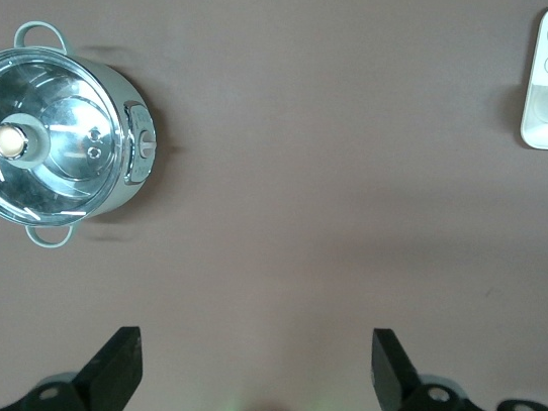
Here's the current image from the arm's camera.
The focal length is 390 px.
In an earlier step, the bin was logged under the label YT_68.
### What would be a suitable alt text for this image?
A light-coloured pot-like appliance with a clear lid sits on a plain surface, with dark gripper fingers at the bottom and a white object at the right edge.

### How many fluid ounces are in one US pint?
16 fluid ounces

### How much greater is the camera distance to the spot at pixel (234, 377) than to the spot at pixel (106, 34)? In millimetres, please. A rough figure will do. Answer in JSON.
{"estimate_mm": 100}

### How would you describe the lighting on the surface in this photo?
The lighting is soft and somewhat dim, with gentle shadows and a faint bright patch near the bottom.

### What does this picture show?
It shows a view of a plain greyish-beige surface with a round, glass-lidded cooking pot at the left, part of a white object at the upper right, and two black gripper fingers at the bottom.

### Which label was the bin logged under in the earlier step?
YT_68

